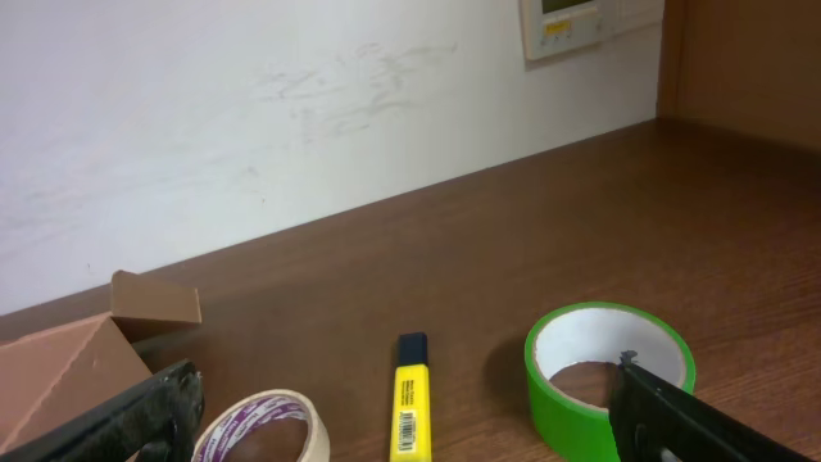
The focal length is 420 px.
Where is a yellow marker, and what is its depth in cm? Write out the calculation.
Pixel: (412, 386)
Edges: (394, 397), (429, 397)
Apparent size = 429 - 394 = 35 px
Actual size ~ 2.4 cm
Depth = focal length * actual size / apparent size = 420 * 2.4 / 35 = 28.8 cm
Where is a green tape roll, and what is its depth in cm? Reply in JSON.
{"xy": [588, 331], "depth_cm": 27.9}
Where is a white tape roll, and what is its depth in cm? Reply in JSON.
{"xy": [275, 404], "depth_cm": 30.6}
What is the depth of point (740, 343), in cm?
28.0
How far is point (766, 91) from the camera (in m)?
0.513
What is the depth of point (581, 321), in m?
0.275
